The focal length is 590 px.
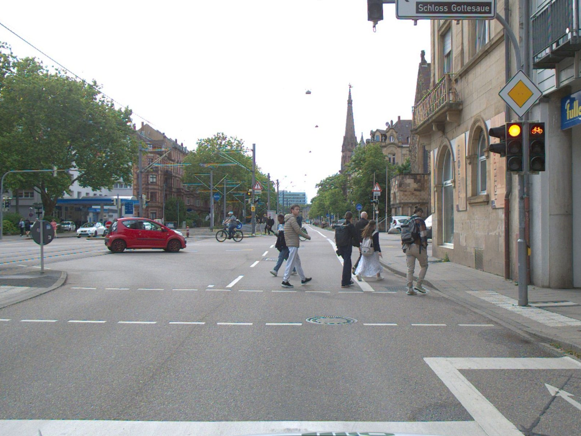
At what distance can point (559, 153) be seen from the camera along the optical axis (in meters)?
12.1

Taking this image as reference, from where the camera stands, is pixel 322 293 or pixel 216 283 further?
pixel 216 283

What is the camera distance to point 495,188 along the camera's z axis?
576 inches

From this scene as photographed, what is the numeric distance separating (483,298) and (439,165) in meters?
10.5

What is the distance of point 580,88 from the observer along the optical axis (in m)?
12.3

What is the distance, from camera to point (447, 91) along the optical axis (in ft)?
57.9

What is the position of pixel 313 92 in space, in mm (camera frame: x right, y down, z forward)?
(1503, -7636, 37228)

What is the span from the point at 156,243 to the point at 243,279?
11.7 metres

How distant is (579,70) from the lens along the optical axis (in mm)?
10689

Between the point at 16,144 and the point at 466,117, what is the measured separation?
6197 cm

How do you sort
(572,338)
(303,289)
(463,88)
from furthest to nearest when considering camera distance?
1. (463,88)
2. (303,289)
3. (572,338)

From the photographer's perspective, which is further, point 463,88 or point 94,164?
point 94,164

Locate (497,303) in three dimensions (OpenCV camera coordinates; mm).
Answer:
(3695, 1468, 10343)

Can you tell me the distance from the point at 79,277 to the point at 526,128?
36.7 feet

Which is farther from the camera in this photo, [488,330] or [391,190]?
[391,190]

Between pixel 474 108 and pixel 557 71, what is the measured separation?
193 inches

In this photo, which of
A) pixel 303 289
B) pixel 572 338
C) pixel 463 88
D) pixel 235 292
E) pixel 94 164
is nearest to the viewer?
pixel 572 338

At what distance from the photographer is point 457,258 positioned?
18465 mm

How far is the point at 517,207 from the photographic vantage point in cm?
1325

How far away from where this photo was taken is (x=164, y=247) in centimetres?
2576

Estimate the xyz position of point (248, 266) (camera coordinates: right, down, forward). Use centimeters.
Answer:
(-134, 149, 1911)

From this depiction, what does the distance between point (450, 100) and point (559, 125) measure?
739 cm

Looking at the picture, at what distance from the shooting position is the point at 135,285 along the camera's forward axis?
13231mm
